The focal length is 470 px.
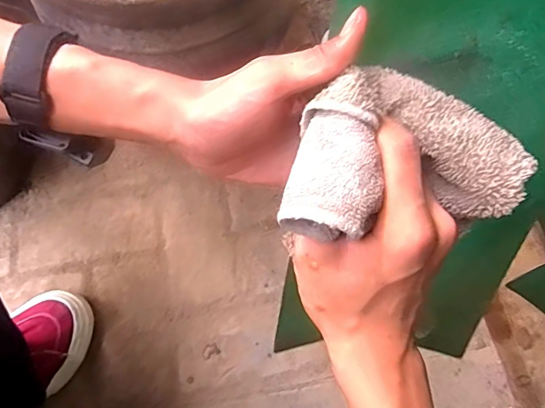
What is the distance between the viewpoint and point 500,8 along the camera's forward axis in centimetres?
22.8

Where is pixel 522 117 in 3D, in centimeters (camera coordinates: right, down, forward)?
(15.2, -5.3, 28.2)

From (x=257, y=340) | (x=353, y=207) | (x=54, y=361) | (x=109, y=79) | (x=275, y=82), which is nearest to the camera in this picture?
(x=353, y=207)

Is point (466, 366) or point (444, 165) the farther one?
point (466, 366)

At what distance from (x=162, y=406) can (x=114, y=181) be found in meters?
0.32

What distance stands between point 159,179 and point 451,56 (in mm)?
542

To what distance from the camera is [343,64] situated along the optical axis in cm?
23.4

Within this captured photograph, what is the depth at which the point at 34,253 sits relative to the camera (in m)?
0.68

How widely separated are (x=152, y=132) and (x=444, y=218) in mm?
173

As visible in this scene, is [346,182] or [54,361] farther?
[54,361]

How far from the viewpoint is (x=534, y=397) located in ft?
1.87

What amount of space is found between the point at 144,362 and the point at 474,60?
547mm

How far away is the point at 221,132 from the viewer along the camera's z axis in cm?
25.6

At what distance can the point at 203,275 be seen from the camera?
67.0cm

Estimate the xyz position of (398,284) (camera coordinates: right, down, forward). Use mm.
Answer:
(66, 42, 248)

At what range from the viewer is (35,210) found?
0.70 metres

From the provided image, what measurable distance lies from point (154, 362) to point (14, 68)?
45.9 centimetres

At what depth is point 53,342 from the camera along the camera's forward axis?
1.906ft

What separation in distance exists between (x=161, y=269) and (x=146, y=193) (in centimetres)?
11.9

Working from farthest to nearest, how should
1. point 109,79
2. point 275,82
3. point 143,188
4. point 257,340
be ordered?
point 143,188 → point 257,340 → point 109,79 → point 275,82

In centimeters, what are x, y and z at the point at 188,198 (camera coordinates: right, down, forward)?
(-12.5, -0.9, 71.1)

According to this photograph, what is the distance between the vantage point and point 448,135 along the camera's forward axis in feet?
0.80
